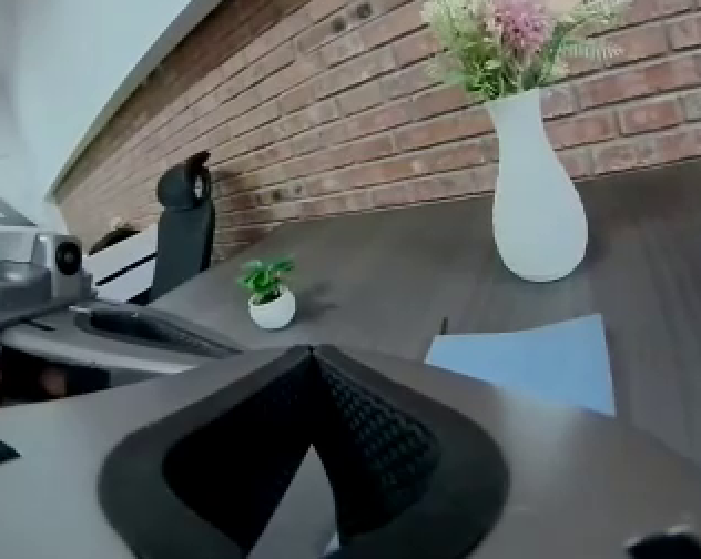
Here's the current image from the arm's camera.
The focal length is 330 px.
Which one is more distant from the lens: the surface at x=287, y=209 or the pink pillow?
pink pillow not found
